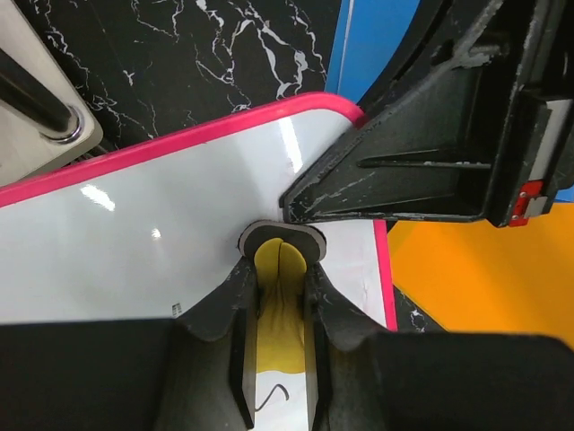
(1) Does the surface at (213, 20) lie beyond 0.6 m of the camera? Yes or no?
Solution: No
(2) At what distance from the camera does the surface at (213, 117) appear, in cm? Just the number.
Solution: 31.9
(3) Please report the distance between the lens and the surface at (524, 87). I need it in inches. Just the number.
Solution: 4.3
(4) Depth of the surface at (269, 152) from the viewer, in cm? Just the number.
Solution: 13.3
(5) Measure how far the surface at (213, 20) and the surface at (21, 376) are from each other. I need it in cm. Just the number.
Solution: 36.7
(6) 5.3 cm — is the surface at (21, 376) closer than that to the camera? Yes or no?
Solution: Yes
